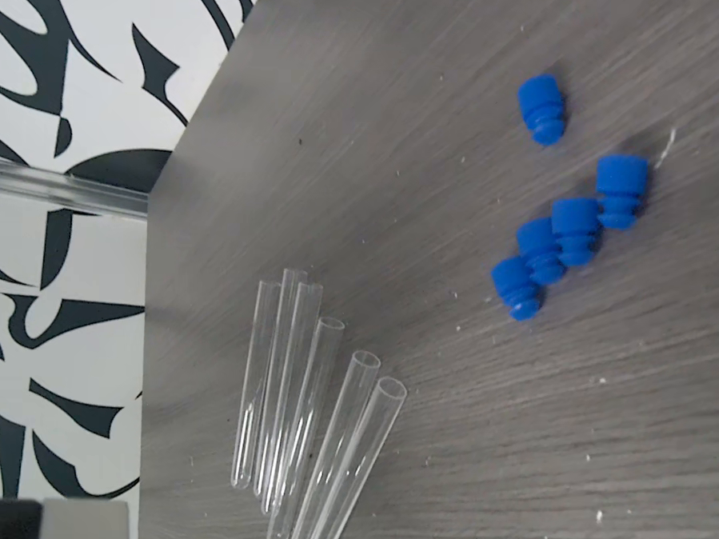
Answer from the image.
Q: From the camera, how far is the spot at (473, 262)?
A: 235 mm
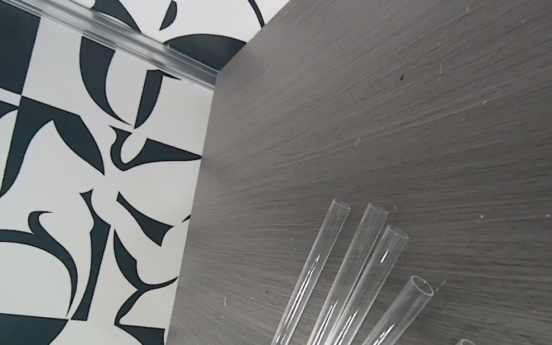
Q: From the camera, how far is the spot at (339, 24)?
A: 398 mm
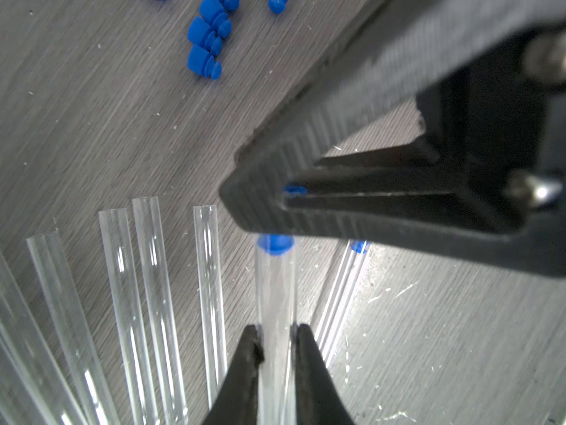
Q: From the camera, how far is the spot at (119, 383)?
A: 159 mm
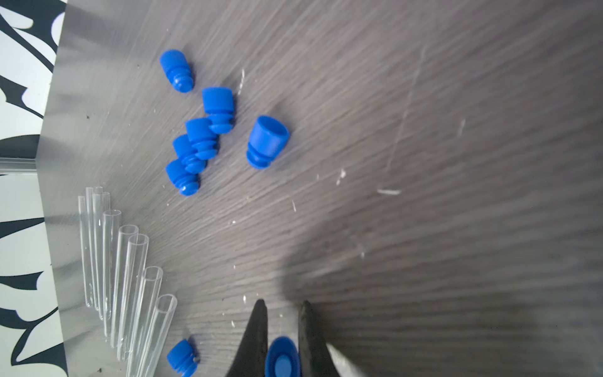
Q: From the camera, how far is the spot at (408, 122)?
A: 70 mm
